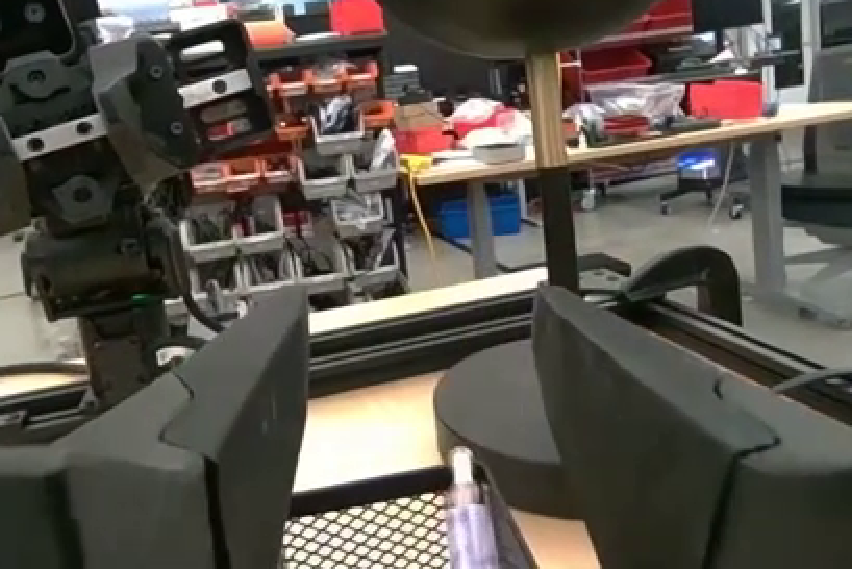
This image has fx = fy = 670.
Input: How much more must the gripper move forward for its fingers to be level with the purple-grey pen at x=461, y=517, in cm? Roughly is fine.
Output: 2 cm
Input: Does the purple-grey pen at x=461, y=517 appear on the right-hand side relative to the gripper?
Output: yes
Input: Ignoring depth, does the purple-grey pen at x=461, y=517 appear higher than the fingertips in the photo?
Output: no
